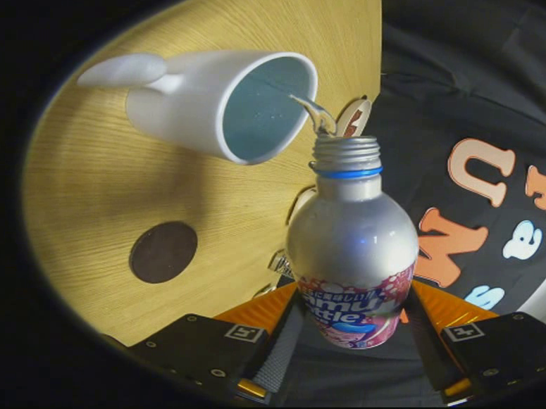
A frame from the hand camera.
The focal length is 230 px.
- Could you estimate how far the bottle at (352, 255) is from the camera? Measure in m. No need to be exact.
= 0.09
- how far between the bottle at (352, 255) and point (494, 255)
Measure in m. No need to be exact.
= 0.84
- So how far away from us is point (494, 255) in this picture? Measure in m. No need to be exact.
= 0.48
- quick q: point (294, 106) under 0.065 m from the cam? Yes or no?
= no
